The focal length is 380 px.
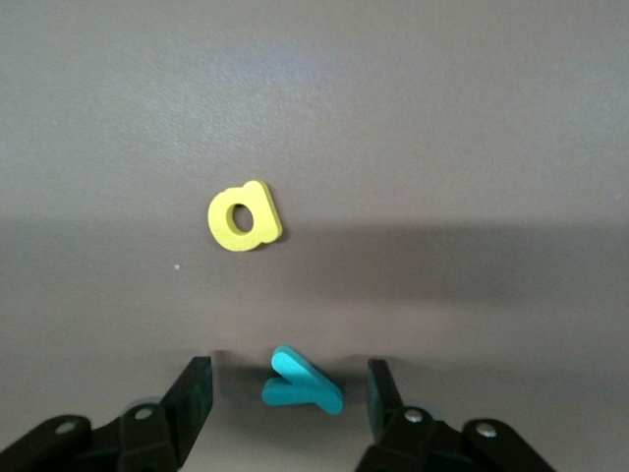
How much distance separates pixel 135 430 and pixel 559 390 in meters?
0.156

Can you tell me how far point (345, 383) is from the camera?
15.9 cm

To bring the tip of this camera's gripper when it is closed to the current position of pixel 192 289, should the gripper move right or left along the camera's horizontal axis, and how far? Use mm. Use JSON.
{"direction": "left", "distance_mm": 41}

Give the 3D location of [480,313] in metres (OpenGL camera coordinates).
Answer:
(0.065, -0.030, -0.150)

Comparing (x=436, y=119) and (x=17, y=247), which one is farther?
(x=17, y=247)

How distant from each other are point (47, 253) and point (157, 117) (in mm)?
76

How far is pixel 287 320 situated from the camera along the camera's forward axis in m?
0.157

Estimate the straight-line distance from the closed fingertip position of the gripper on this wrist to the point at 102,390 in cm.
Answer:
8.5

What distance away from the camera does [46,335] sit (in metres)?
0.166

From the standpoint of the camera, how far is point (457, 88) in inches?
5.49

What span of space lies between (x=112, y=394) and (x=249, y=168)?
0.387 ft

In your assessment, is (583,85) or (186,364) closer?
(583,85)

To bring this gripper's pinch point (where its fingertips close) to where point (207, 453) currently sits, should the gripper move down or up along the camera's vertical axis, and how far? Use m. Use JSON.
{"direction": "down", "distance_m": 0.037}

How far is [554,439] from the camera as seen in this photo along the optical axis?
0.155 m

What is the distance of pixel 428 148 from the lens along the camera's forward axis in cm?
14.3

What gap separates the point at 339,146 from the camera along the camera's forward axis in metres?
0.146

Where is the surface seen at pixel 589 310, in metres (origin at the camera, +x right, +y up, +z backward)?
(0.106, -0.028, -0.146)

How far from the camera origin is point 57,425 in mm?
105

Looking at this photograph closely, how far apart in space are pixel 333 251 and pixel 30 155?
0.131 metres

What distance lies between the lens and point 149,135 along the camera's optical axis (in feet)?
0.495

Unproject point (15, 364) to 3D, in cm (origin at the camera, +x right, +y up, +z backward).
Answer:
(-13.6, -5.7, -16.9)

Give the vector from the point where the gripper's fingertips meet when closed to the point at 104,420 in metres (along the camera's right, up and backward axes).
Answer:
(-0.085, -0.023, -0.006)

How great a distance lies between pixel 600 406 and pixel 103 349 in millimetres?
209

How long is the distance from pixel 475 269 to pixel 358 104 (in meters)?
0.078

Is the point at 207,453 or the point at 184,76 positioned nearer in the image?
the point at 184,76
